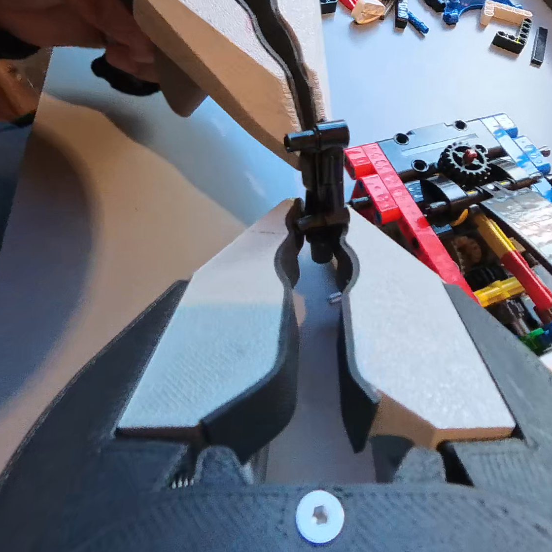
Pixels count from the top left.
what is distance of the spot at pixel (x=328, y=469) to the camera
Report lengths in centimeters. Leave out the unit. 15.6
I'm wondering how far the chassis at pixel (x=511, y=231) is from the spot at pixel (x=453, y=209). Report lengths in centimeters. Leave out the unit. 2.3
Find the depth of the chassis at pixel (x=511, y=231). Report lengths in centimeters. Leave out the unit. 13.0
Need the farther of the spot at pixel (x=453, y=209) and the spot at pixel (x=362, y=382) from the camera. spot at pixel (x=453, y=209)
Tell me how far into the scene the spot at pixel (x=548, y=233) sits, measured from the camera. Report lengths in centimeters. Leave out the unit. 12.6
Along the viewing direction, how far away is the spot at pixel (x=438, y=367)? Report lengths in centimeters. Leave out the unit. 7.3
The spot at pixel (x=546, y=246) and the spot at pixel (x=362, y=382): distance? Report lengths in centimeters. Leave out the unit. 9.5
